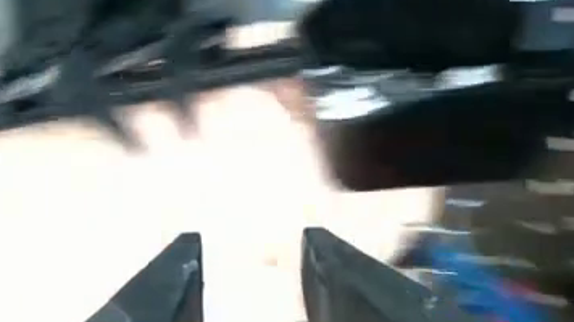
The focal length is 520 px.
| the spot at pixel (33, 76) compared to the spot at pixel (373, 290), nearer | spot at pixel (373, 290) |
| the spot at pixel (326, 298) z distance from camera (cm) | 9.2 |
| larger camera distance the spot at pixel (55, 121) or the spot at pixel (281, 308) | spot at pixel (55, 121) |
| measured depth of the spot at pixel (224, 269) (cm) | 45.7 |
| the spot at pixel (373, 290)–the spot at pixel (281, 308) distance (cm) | 36.2 |
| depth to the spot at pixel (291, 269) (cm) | 46.4 |
